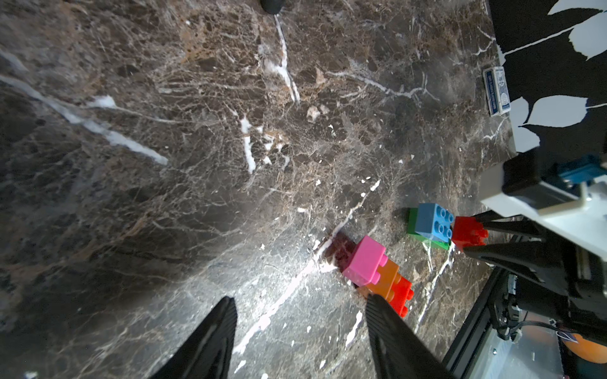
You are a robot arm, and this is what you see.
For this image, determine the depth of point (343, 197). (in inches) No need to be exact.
Approximately 8 inches.

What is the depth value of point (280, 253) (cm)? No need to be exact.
Somewhere near 17 centimetres.

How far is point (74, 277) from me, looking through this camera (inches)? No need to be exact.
Point (74, 277) sits about 4 inches away.

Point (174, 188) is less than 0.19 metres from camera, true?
Yes

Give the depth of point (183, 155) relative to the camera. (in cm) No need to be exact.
Depth: 14 centimetres.

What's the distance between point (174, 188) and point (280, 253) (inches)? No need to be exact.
Looks like 3 inches.

